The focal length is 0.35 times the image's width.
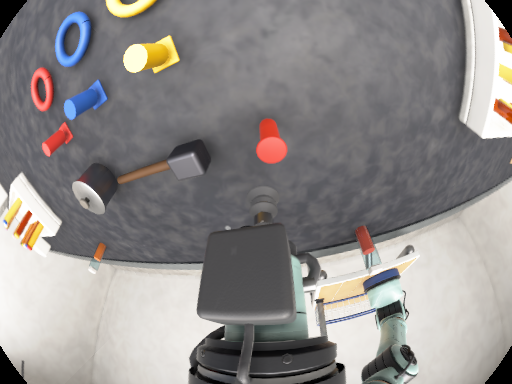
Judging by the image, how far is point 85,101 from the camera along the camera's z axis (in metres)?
0.171

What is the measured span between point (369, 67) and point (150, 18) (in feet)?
1.117

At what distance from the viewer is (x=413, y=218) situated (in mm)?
467

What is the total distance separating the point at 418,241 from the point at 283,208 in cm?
357.3

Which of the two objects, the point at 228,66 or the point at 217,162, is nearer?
the point at 228,66

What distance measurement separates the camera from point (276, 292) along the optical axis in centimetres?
4.7

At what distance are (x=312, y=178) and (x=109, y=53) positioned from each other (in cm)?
45.2

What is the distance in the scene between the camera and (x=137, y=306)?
269.5 centimetres

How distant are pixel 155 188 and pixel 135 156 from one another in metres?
0.091

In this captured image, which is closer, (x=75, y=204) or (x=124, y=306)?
(x=75, y=204)

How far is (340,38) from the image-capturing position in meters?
0.170

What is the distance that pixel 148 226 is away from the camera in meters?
0.475

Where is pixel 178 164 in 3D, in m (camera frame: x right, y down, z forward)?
(-0.123, -0.044, 0.266)

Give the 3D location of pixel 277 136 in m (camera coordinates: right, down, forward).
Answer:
(0.026, -0.067, 0.209)

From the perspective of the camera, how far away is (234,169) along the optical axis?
337 mm

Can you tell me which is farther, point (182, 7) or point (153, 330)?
point (153, 330)

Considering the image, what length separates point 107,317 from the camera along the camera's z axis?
2479 mm

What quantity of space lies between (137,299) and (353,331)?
4.120 meters

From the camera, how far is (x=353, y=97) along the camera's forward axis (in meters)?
0.233

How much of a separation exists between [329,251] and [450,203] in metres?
0.581

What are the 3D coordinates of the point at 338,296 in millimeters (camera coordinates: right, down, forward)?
(413, 523, 729)

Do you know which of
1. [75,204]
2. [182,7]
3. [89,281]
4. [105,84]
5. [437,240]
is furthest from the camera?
[89,281]

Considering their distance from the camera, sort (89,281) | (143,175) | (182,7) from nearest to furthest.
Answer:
(182,7) → (143,175) → (89,281)
